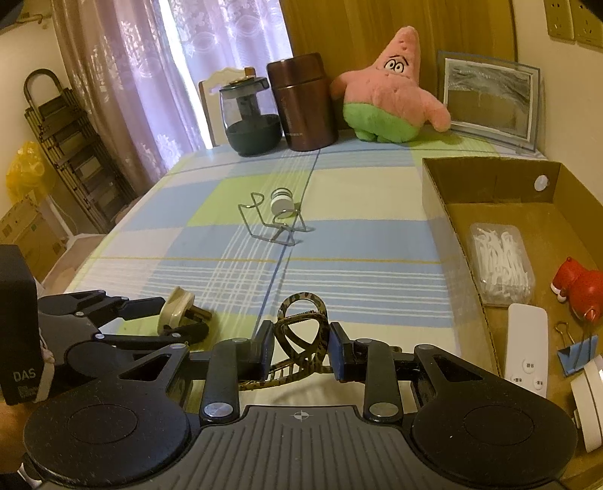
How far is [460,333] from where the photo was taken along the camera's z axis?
0.185 meters

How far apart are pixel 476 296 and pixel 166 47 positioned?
177.3 centimetres

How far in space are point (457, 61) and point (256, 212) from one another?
49.5 cm

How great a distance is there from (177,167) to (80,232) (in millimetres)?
1536

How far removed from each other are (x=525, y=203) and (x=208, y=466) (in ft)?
1.358

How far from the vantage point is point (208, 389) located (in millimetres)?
64

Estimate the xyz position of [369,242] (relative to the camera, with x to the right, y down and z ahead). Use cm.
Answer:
(7.5, -2.0, 30.1)

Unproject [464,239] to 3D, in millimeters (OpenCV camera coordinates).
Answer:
(176, -22, 266)

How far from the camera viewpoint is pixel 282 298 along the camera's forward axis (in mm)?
268

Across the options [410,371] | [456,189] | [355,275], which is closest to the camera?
[410,371]

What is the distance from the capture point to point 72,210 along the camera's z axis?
1.479 metres

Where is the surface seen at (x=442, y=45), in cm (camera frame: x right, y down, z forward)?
(29.0, -44.0, 39.5)

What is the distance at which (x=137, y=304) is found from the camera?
0.755 ft

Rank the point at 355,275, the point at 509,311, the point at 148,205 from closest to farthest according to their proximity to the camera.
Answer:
the point at 509,311
the point at 355,275
the point at 148,205

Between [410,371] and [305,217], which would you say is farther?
[305,217]

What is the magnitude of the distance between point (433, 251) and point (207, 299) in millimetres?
242

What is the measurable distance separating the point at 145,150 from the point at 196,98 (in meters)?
0.589

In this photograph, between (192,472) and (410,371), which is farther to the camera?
(410,371)

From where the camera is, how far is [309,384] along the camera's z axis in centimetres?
19.5

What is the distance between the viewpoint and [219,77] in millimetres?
1079

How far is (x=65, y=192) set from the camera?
140.8 cm

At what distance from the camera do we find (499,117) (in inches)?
15.16
